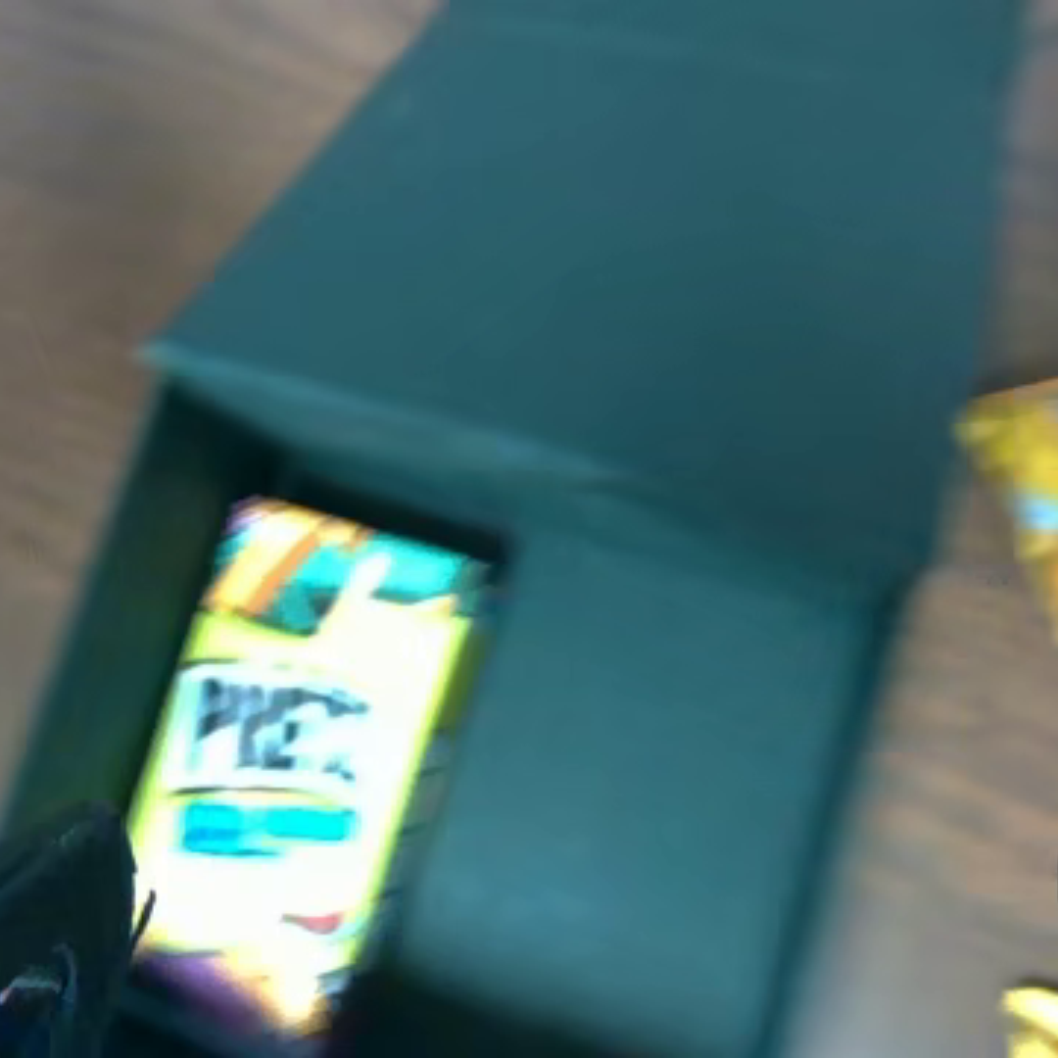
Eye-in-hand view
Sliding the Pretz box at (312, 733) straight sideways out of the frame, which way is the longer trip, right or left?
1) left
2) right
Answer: 2)
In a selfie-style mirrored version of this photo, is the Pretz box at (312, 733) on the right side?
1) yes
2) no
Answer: 1)
